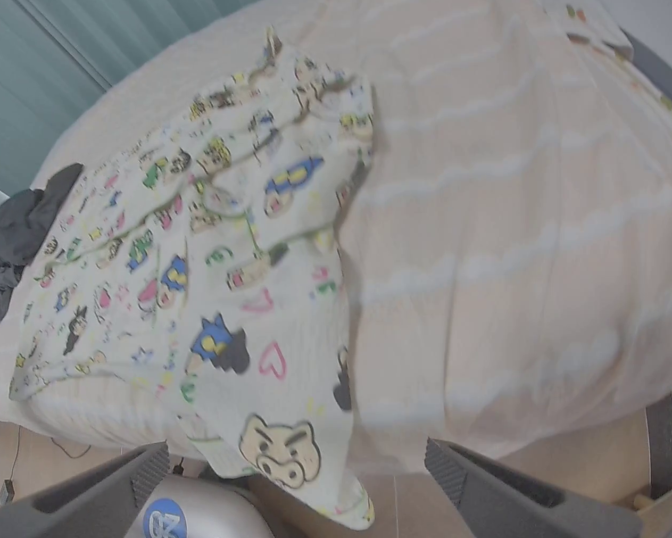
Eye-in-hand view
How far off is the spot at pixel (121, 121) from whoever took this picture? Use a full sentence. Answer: The camera sees the spot at pixel (121, 121) at a depth of 22.3 inches.
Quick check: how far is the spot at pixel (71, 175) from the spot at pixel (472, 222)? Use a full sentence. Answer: distance from the spot at pixel (71, 175) to the spot at pixel (472, 222) is roughly 31.9 inches
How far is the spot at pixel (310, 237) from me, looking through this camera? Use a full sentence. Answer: From the viewpoint of this photo, the spot at pixel (310, 237) is 7.6 inches away.
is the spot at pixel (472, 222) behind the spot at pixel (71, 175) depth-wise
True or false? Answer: false
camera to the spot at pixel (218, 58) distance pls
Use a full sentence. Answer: The distance from the camera to the spot at pixel (218, 58) is 20.8 inches.
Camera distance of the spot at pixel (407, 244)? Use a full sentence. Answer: In camera coordinates, the spot at pixel (407, 244) has a depth of 7.5 inches.
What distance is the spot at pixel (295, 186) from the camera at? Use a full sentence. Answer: From the look of it, the spot at pixel (295, 186) is 8.1 inches from the camera.
